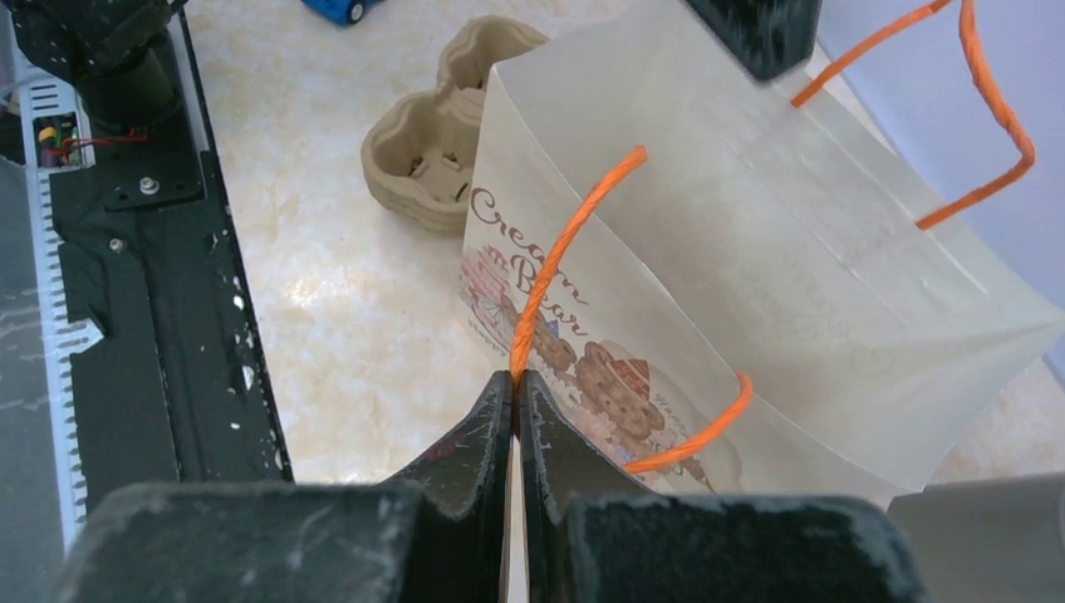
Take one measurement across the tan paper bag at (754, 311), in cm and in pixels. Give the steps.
Physical span ≈ 19.8 cm
Edge pixels: (492, 75), (932, 471)
Span in pixels = √((932 − 492)² + (471 − 75)²) = 592 px
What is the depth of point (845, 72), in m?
0.69
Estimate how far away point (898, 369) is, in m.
0.23
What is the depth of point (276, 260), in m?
0.44
